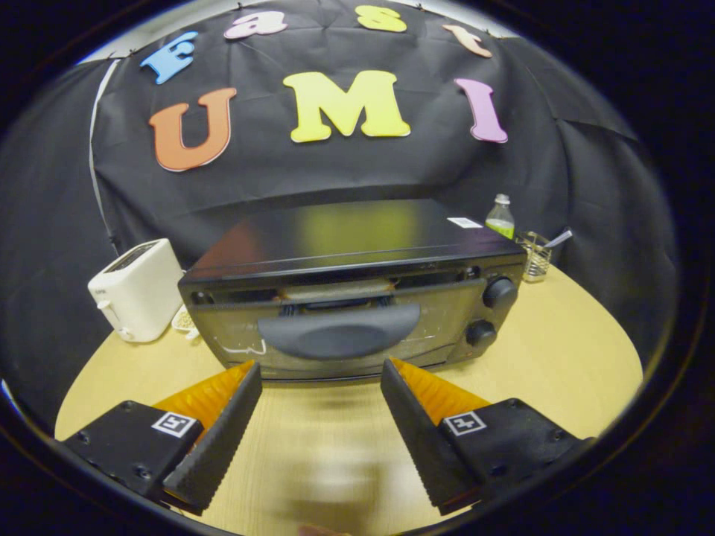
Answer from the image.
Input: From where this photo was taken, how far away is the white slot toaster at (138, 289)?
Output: Approximately 28.1 cm.
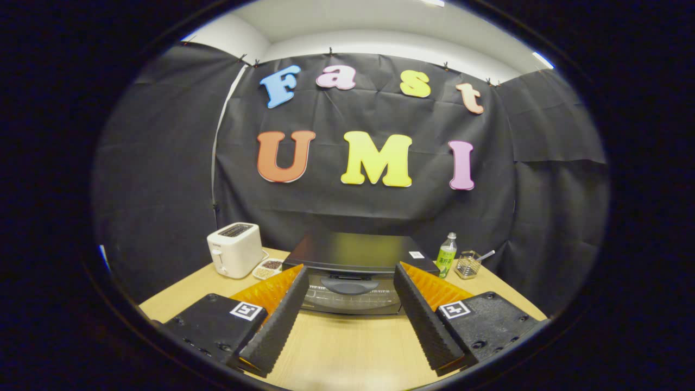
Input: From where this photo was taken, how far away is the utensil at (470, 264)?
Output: Approximately 51.7 cm.
